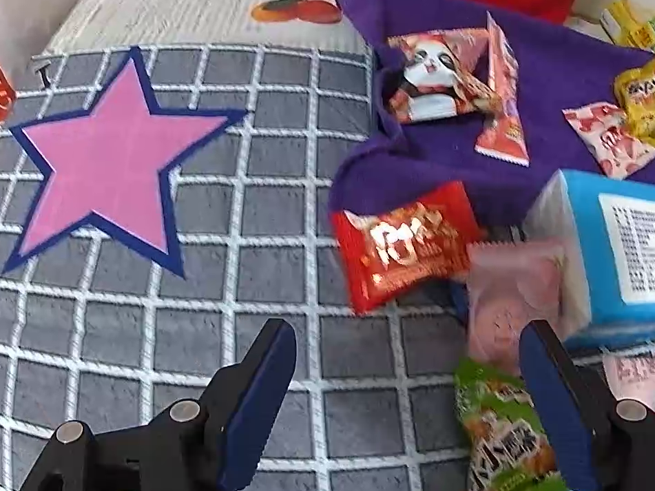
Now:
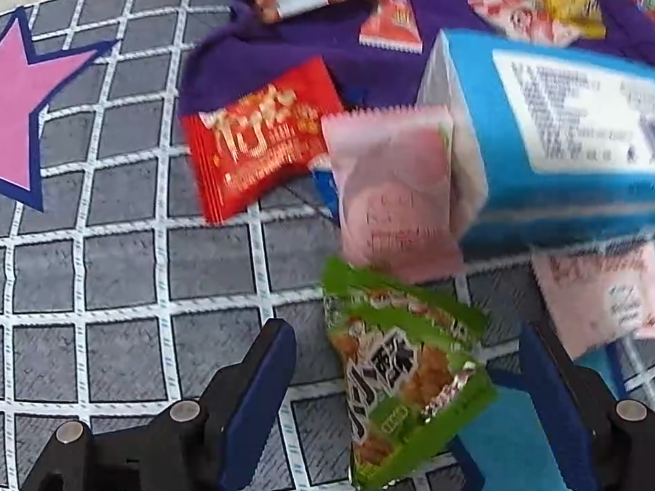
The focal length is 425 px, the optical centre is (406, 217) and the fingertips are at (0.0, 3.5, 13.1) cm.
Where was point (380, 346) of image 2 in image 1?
[510, 432]
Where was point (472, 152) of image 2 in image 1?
[579, 282]
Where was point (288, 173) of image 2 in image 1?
[428, 280]
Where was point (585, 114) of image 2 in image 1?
out of view
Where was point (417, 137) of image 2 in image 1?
[539, 266]
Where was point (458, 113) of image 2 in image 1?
[569, 248]
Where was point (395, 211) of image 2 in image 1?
[515, 322]
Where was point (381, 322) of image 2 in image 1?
[509, 413]
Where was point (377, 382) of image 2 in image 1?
[504, 456]
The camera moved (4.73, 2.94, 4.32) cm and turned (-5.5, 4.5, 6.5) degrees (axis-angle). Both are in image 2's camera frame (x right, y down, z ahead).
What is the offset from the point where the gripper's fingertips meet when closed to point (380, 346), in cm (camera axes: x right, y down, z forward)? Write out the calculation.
Same point in image 1: (510, 432)
Lens distortion: too large to triangulate
Estimated depth ≈ 12.4 cm
Right of the camera = (x - centre x) · depth / focal length = (380 - 406) · 12.4 / 425 = -0.8 cm
Down from the camera = (y - centre y) · depth / focal length = (346 - 217) · 12.4 / 425 = 3.8 cm
From the fingertips = (right, down, depth) - fingertips = (-0.8, 3.8, 12.4) - (0.0, 3.5, 13.1) = (-0.8, 0.3, -0.7) cm
Between the fingers? yes
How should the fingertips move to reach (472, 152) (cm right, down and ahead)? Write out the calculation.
Same point in image 1: (579, 282)
Lens distortion: too large to triangulate
Estimated depth ≈ 15.9 cm
Right of the camera = (x - centre x) · depth / focal length = (472 - 406) · 15.9 / 425 = 2.5 cm
Down from the camera = (y - centre y) · depth / focal length = (152 - 217) · 15.9 / 425 = -2.4 cm
From the fingertips = (right, down, depth) - fingertips = (2.5, -2.4, 15.9) - (0.0, 3.5, 13.1) = (2.5, -5.9, 2.8) cm
Between the fingers? no
